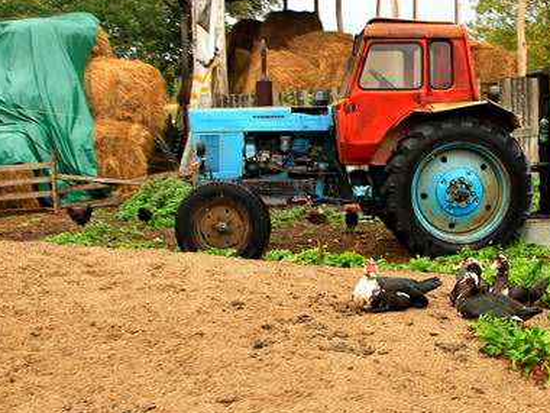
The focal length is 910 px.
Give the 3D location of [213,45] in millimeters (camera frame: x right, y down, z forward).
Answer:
(-958, -2551, 14676)

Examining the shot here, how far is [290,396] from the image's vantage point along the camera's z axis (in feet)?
12.6

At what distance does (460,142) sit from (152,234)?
421cm

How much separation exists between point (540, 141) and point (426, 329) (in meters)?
4.82

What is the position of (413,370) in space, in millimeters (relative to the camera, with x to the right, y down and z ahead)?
(629, 745, 4112)

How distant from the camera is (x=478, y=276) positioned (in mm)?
5268

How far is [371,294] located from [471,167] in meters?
3.61

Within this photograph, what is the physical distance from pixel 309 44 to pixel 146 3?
7572mm

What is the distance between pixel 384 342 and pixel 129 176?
12220 mm

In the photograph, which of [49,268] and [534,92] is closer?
[49,268]

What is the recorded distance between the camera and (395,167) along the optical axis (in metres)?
8.03

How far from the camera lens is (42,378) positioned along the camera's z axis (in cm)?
413

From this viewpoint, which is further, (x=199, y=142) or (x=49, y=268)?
(x=199, y=142)

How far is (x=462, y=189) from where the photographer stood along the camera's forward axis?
821cm

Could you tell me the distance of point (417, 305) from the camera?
517cm

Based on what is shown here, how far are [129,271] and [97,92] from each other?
11408mm

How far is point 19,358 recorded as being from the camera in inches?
171

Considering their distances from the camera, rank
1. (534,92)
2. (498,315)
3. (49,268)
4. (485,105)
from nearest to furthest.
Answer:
(498,315) < (49,268) < (485,105) < (534,92)

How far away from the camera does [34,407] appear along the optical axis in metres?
3.85

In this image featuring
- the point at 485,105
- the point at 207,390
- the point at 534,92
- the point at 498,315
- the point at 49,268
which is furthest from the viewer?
the point at 534,92

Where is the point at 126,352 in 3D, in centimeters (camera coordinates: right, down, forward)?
(-68, 68, 436)

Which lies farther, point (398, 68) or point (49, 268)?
point (398, 68)

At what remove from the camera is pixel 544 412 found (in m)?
3.72
